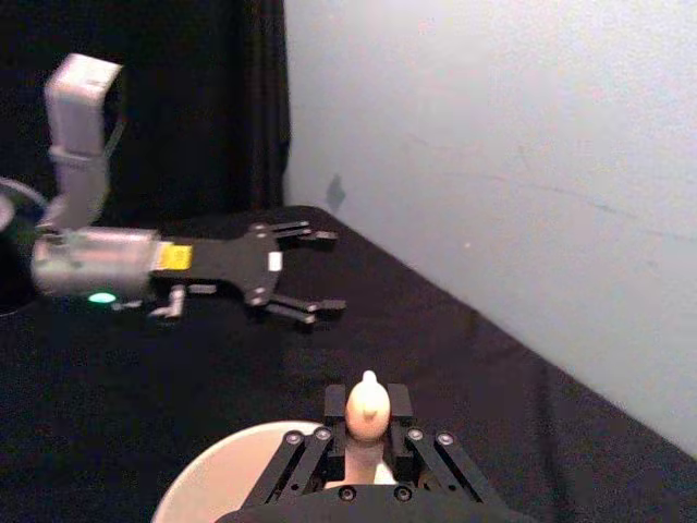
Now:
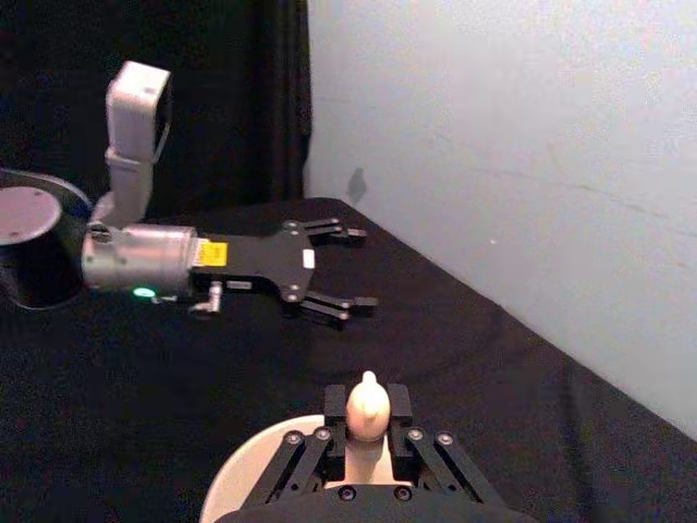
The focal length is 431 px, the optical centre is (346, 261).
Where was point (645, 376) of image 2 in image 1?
[618, 377]
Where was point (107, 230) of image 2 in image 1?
[60, 232]
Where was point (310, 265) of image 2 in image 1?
[277, 268]
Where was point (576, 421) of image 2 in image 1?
[550, 423]
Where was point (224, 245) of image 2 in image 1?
[187, 248]
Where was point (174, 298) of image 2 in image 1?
[136, 303]
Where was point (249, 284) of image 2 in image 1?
[213, 288]
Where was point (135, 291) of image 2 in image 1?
[92, 296]
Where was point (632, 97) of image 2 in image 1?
[597, 98]
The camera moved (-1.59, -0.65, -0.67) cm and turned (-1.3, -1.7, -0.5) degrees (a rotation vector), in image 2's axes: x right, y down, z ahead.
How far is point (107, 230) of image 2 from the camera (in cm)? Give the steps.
Match in image 1: (60, 232)
Lens distortion: small
With the camera's turn undone = (60, 232) rotated by (1.3, 1.7, 0.5) degrees = (78, 220)
Shift in x = 78 - 107 = -29 px
Pixels from centre = 78 - 346 = -268 px
Depth = (focal length * move right - pixels from centre * move ahead) / shift = (431 * (-1.59) - (-268) * (-0.67)) / (-29) = (-685.29 - 179.56) / (-29) = -864.85 / (-29) = 29.8 cm
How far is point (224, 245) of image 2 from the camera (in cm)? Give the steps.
Match in image 1: (187, 248)
Lens distortion: small
With the camera's turn undone = (187, 248) rotated by (1.3, 1.7, 0.5) degrees = (201, 237)
Shift in x = 201 - 224 = -23 px
Pixels from centre = 201 - 346 = -145 px
Depth = (focal length * move right - pixels from centre * move ahead) / shift = (431 * (-1.59) - (-145) * (-0.67)) / (-23) = (-685.29 - 97.15) / (-23) = -782.44 / (-23) = 34.0 cm
